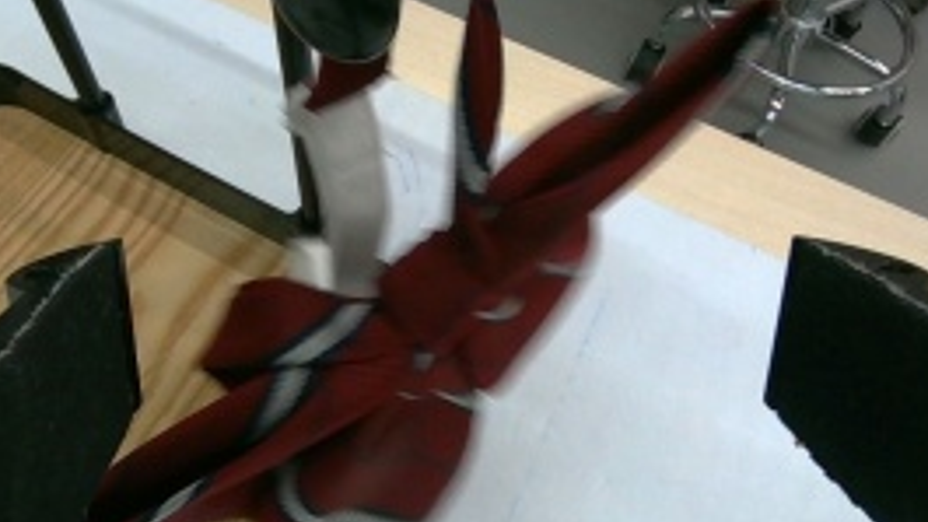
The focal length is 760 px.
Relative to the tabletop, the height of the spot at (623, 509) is 0.0 cm.
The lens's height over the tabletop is 23.1 cm.
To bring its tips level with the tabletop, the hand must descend 13.3 cm.
